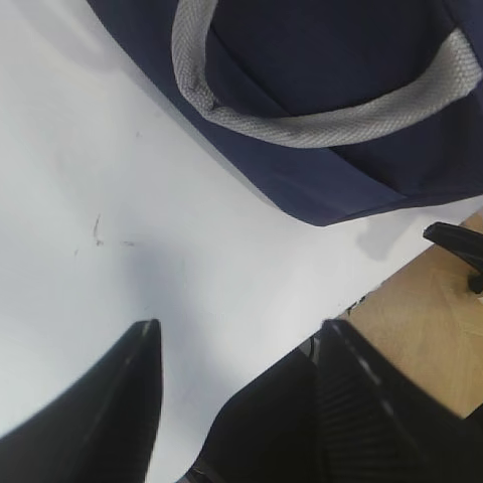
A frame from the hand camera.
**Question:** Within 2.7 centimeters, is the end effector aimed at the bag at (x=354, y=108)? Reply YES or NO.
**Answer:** NO

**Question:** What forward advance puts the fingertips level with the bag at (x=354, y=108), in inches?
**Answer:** Counting only the direction the gripper points, the bag at (x=354, y=108) is ahead of the jaw tips by 4.5 inches.

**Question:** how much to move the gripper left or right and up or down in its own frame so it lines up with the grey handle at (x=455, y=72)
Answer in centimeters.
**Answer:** The alignment correction needed for the grey handle at (x=455, y=72) in the gripper's own frame is 7.2 centimeters to the right and 6.0 centimeters up.

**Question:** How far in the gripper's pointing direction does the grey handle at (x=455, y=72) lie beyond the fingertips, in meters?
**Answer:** Ignoring sideways offset, the grey handle at (x=455, y=72) is ahead of the fingertips along the gripper's pointing direction by 0.073 meters.

